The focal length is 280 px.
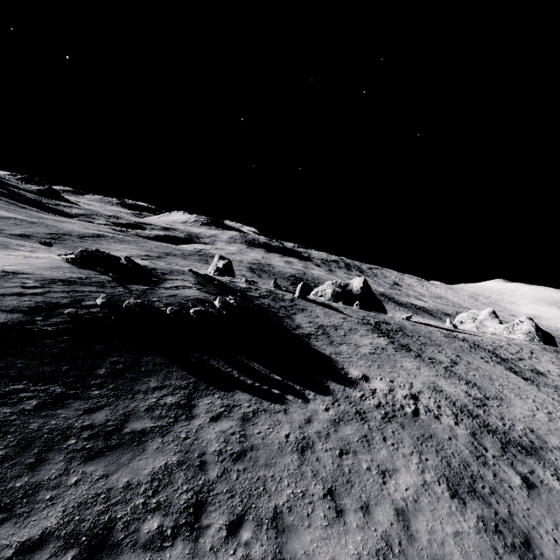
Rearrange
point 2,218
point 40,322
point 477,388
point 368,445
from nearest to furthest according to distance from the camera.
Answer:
1. point 368,445
2. point 40,322
3. point 477,388
4. point 2,218

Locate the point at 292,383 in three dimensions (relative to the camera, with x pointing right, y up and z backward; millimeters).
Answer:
(688, -5624, -15188)

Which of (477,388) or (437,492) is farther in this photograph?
(477,388)

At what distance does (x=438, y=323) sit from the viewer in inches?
3140

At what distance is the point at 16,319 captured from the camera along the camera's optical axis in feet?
40.7

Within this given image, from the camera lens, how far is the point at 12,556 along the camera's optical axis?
5.17 m

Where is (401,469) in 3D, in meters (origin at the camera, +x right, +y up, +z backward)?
(4.63, -7.24, -10.70)

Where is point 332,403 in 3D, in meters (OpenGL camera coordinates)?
(2.70, -6.32, -14.29)

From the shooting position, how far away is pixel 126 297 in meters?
17.3

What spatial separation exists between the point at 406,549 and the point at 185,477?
250 inches

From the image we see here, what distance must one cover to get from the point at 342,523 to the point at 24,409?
9762 millimetres

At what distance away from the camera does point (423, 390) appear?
62.4 feet

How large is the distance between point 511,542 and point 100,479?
12.2m

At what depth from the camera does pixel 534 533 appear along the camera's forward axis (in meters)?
9.22

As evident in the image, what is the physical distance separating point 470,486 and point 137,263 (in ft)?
88.6

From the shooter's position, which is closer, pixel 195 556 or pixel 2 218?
pixel 195 556

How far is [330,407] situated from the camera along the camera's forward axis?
45.6 feet

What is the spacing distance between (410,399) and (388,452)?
21.9ft

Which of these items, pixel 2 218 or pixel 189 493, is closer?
pixel 189 493

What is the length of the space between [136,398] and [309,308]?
25125 mm

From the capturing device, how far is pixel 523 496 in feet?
35.7

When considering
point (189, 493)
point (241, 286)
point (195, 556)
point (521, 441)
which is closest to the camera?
point (195, 556)

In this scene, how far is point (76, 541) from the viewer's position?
5703mm
